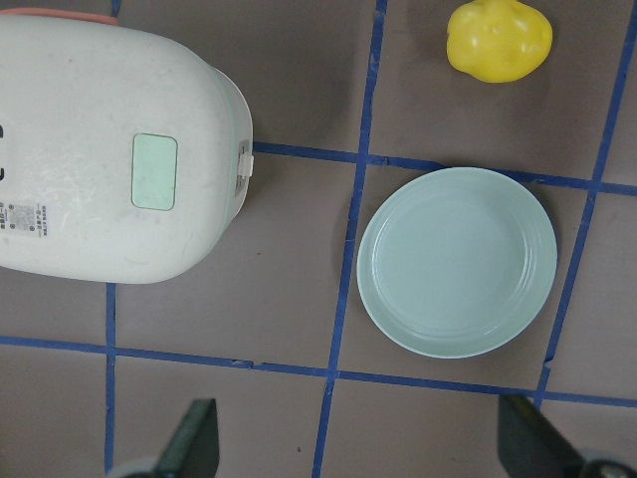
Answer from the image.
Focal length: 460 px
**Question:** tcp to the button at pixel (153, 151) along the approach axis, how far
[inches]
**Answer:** Looks like 4.8 in.

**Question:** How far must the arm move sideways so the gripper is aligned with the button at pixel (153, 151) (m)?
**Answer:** It's 0.111 m left.

